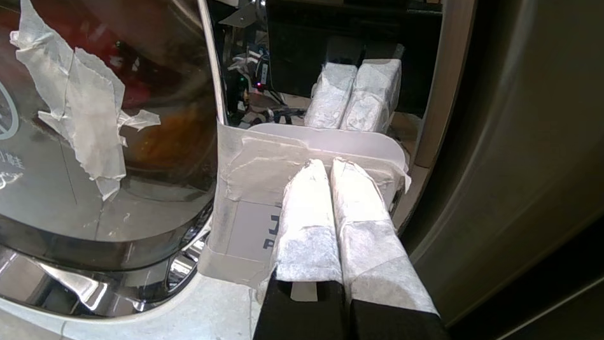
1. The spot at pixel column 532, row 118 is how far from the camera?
129 mm
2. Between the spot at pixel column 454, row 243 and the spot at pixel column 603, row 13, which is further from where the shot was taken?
the spot at pixel column 454, row 243
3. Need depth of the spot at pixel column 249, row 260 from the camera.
182 mm
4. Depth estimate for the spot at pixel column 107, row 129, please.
200 mm
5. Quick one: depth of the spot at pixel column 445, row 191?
158 mm
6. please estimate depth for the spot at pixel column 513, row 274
199 mm
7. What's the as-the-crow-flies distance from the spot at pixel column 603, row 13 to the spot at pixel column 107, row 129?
194 mm
